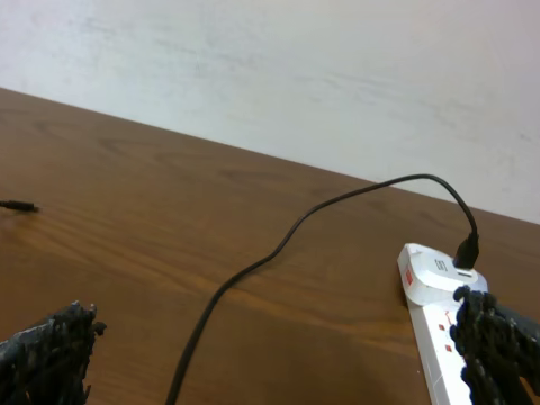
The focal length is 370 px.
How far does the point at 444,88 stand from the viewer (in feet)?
1.731

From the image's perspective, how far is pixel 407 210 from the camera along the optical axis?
53.5cm

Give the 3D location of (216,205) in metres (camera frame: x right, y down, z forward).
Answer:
(-0.067, 0.003, 0.455)

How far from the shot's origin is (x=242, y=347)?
0.287 meters

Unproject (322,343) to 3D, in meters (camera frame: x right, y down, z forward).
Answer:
(0.044, 0.118, 0.305)

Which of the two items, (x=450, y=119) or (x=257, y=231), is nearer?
(x=257, y=231)

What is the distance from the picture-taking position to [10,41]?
1.962ft

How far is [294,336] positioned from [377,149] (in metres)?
0.374

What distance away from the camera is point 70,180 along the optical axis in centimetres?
44.0

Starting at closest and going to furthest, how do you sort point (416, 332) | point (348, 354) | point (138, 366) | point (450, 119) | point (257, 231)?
point (138, 366), point (348, 354), point (416, 332), point (257, 231), point (450, 119)

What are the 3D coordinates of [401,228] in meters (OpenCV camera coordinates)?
(0.175, 0.035, 0.489)

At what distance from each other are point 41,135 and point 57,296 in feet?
1.086

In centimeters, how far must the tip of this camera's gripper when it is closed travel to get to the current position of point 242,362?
20.1

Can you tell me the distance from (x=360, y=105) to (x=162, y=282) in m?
0.393

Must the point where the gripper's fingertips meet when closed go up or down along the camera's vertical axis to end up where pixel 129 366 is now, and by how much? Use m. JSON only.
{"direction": "down", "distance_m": 0.081}

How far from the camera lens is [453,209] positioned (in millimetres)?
567

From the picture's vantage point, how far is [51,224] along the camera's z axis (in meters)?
0.366

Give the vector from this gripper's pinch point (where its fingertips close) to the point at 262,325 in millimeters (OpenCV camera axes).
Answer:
(-5, 70, 215)

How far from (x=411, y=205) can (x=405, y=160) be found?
78mm

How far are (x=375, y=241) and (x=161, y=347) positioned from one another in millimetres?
282

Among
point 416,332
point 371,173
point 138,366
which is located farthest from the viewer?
point 371,173

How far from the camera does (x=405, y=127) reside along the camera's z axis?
563mm

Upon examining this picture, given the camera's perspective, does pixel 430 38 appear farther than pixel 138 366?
Yes

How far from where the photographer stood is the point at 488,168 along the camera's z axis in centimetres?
57.2

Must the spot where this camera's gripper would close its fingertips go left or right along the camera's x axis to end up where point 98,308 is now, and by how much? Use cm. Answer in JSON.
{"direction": "left", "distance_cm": 13.7}

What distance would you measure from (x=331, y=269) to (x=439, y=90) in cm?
32.7

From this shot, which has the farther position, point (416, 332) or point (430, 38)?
point (430, 38)
